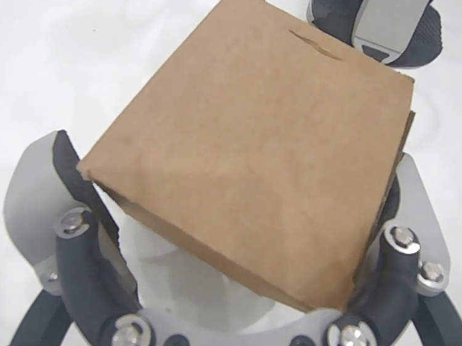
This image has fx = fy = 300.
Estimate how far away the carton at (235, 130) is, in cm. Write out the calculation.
Actual size ~ 8.7 cm
Edge pixels: (148, 81), (379, 211)
Size in pixels = sqrt((379 - 148)**2 + (211 - 81)**2) = 265 px
Depth = focal length * actual size / size in pixels = 300 * 8.7 / 265 = 9.8 cm
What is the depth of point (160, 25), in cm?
19.5
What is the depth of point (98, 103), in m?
0.167
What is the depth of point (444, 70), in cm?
23.6
